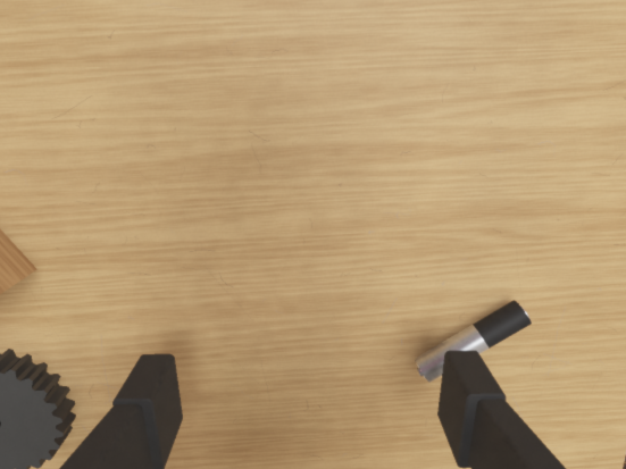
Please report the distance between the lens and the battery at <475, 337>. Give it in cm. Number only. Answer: 16.1
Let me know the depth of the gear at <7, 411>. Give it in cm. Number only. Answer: 16.2
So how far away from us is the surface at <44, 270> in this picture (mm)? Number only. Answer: 157
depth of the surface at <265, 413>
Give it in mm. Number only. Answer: 179
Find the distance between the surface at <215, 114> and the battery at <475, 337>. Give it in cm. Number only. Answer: 12.1
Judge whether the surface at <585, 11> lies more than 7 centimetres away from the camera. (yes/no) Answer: yes
